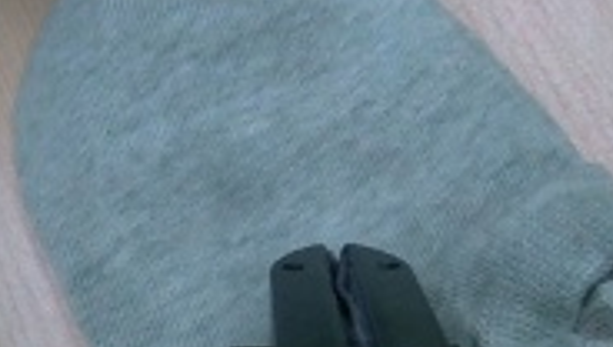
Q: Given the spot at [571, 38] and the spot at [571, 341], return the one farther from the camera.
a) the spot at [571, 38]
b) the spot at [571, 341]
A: a
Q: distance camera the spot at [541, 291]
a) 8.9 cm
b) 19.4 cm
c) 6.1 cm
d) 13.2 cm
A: a
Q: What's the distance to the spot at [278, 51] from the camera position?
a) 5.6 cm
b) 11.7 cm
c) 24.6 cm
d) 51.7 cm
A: b
